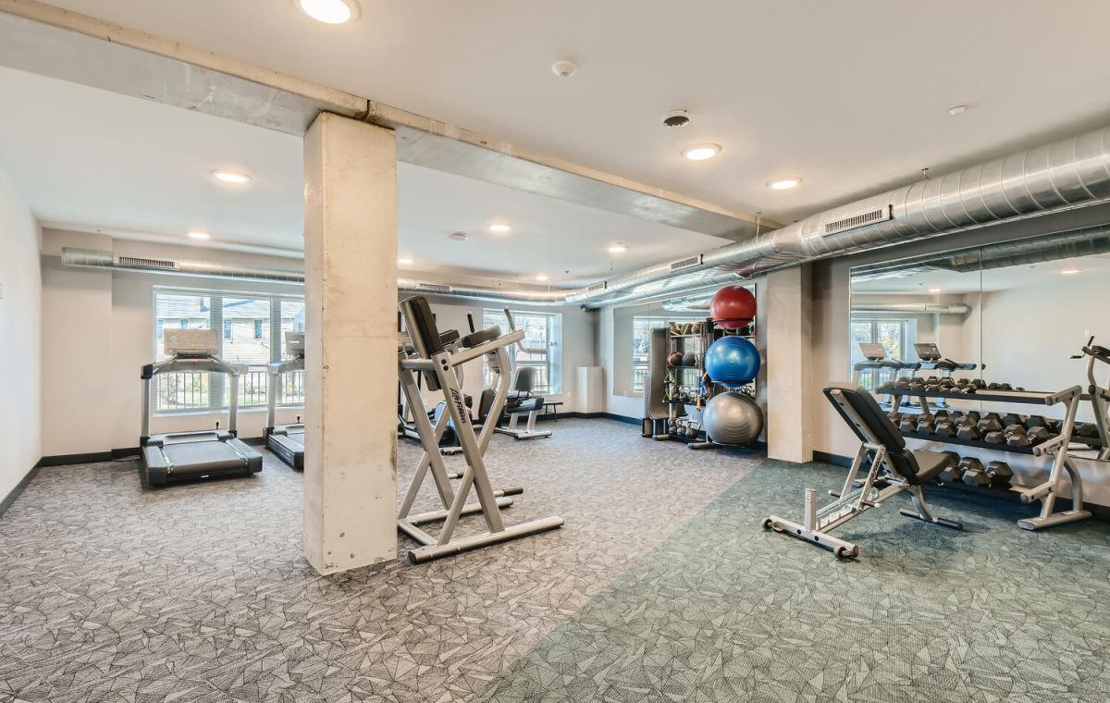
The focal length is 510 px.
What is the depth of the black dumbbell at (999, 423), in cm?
396.5
